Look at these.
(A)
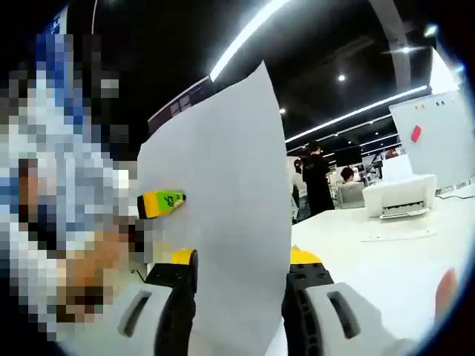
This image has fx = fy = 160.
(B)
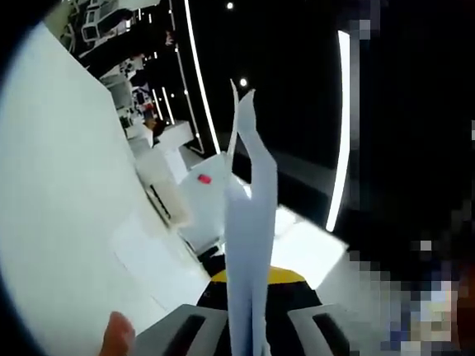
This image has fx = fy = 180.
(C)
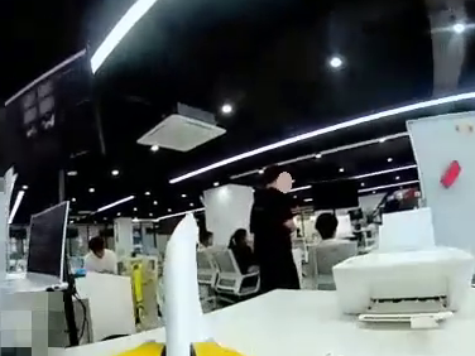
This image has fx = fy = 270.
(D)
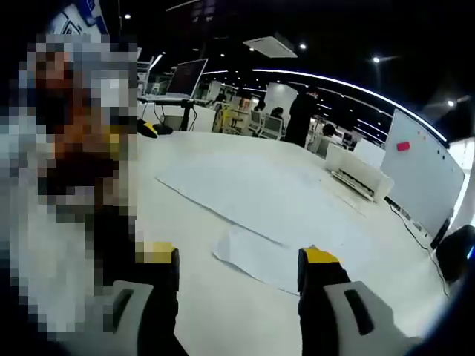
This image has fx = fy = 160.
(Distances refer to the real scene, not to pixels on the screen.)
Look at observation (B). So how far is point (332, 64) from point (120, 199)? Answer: My estimate is 2.41 m.
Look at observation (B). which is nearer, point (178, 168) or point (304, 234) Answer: Point (178, 168) is nearer the lens.
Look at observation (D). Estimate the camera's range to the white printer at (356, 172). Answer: It's 0.64 m away.
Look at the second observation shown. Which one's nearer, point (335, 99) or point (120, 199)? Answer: Pretty sure it's point (120, 199).
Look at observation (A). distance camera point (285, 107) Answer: Looks like 3.18 m.
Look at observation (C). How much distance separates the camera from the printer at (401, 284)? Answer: Somewhere near 0.58 m.
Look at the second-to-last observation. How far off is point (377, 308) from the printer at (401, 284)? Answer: Estimated: 0.09 m.
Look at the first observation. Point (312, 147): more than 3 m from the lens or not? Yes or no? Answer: No.
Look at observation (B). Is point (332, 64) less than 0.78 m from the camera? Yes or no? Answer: No.
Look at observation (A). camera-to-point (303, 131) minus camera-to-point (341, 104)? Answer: by 1.32 m
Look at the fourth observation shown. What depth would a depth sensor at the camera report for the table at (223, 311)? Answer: The depth is 0.11 m.
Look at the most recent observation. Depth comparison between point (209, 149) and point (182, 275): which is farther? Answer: Point (209, 149).
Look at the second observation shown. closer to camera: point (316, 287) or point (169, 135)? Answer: Should be point (316, 287).
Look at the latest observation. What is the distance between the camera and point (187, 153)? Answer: 0.44 m from the camera.
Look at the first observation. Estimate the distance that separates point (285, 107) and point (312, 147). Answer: I'd say 1.45 m.
